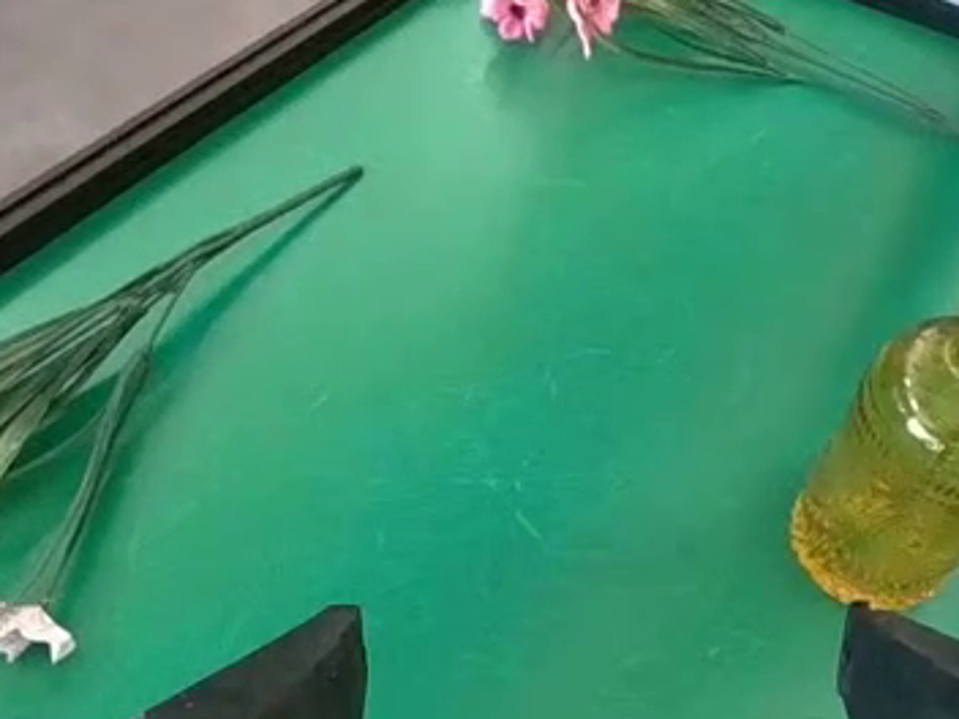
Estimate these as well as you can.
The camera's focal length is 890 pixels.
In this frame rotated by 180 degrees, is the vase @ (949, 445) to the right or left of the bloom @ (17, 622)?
Left
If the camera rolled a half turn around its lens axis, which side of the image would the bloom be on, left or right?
Right
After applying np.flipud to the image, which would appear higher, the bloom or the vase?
The bloom
